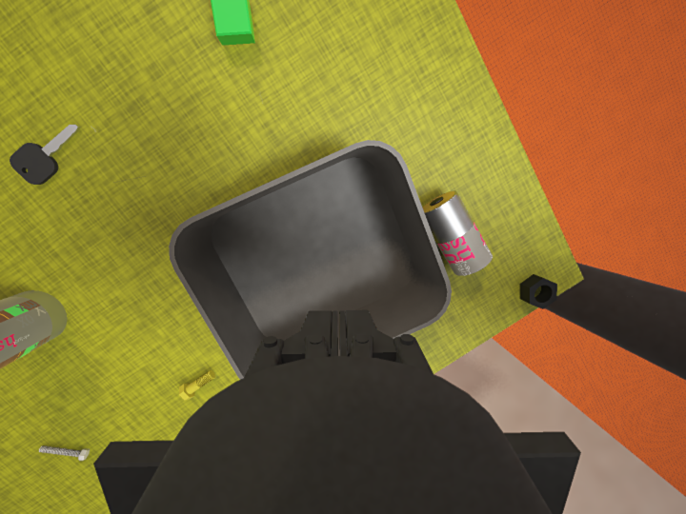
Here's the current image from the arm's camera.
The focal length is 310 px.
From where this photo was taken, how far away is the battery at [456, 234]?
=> 0.24 meters
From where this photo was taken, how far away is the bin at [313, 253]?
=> 0.26 meters
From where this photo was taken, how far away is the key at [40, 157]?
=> 0.23 meters
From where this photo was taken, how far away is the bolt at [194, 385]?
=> 0.27 meters
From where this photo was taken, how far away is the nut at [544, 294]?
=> 0.29 meters
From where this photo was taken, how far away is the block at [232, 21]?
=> 0.21 meters
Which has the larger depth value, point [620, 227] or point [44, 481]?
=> point [620, 227]
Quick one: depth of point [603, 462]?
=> 0.46 meters
